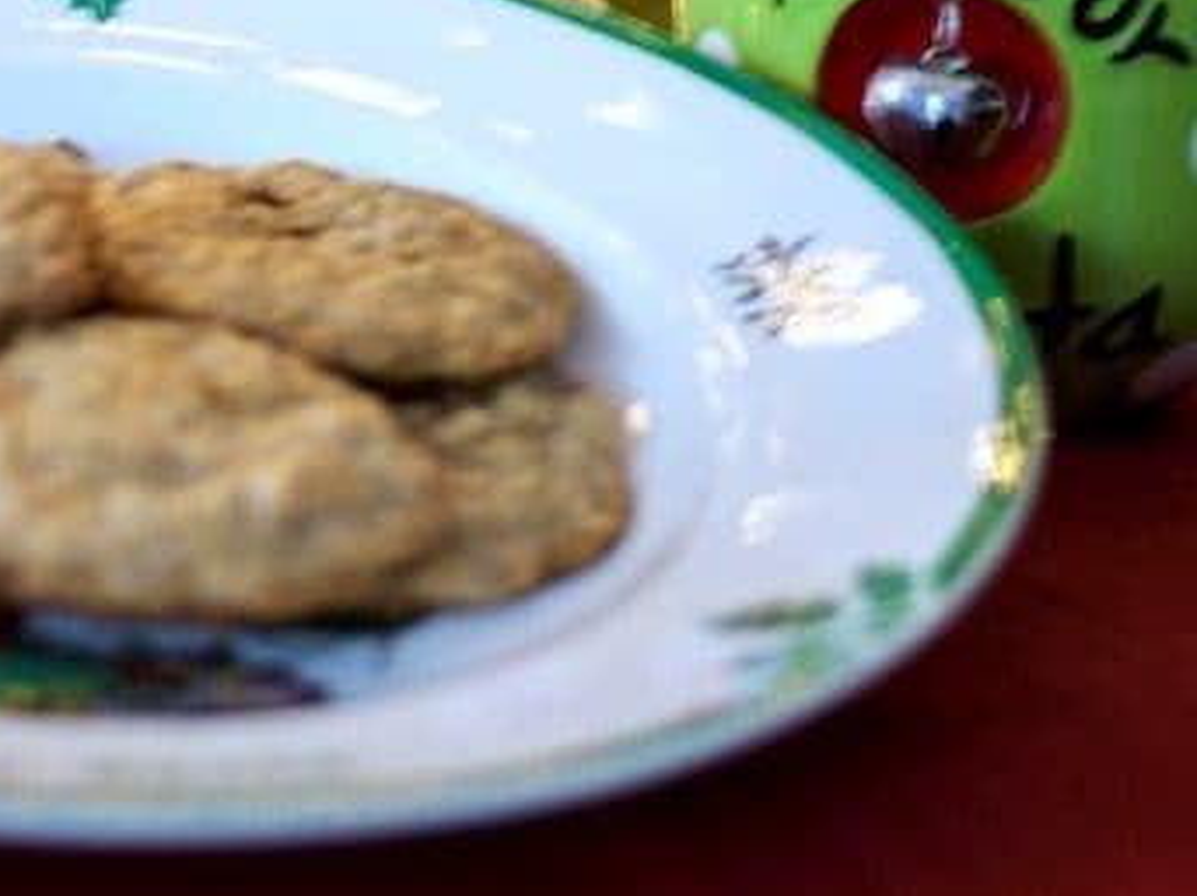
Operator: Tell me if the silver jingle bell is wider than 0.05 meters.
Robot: no
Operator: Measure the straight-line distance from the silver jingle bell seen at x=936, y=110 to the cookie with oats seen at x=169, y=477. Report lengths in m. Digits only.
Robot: 0.153
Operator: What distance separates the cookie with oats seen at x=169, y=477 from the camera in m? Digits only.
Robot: 0.502
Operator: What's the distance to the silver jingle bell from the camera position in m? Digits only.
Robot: 0.601
